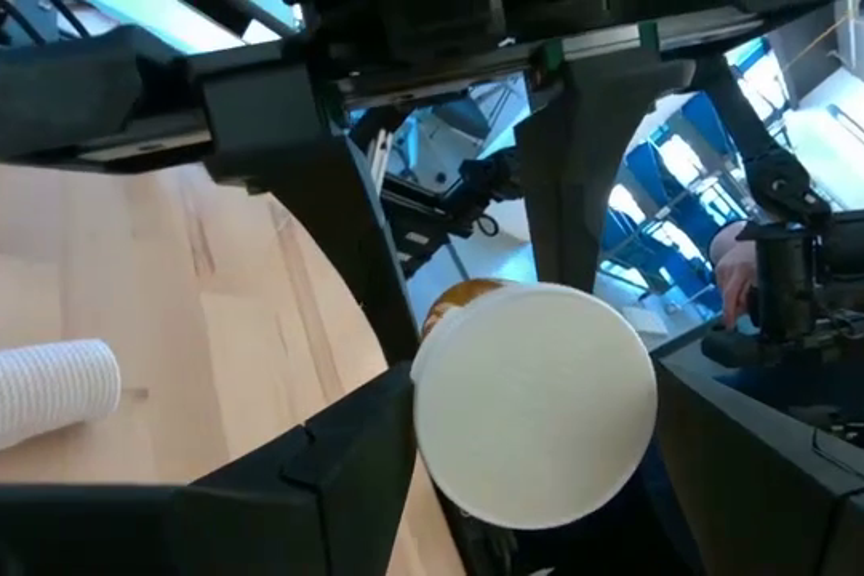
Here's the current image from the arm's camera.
Q: Give me the width of the white cap near <533, 400>, please. (Unit: meters) Roughly is fine.
A: Around 0.04 meters across.
